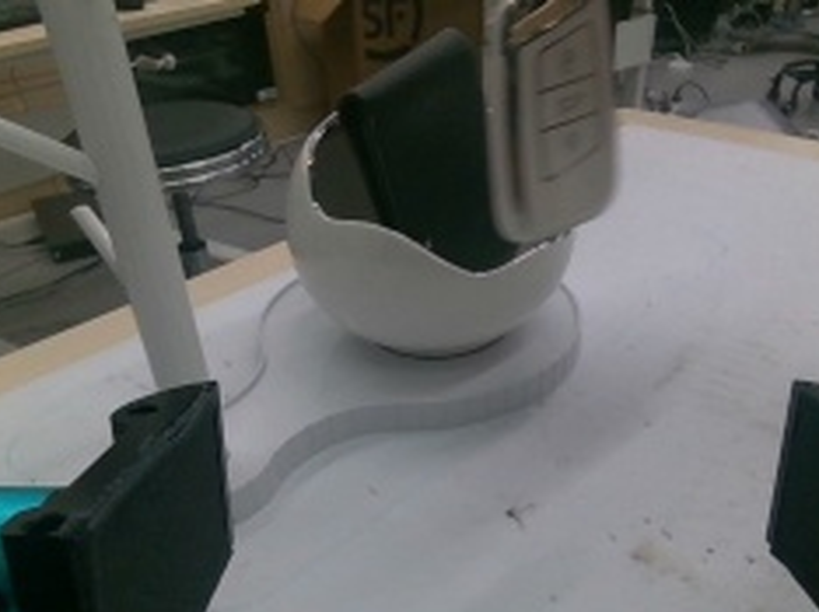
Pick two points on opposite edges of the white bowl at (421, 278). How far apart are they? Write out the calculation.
Actual size ≈ 11.6 cm
Edges: (287, 199), (525, 317)
Size in the image = √((525 − 287)² + (317 − 199)²) = 266 px
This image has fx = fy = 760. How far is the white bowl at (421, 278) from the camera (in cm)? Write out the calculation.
Distance = focal length × actual size ÷ size in the image = 760 × 11.6 ÷ 266 = 33.1 cm
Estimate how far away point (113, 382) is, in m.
0.38
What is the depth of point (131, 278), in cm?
25.4
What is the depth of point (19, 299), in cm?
182.0
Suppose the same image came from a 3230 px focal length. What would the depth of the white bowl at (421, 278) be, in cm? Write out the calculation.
Distance = focal length × actual size ÷ size in the image = 3230 × 11.6 ÷ 266 = 140.9 cm
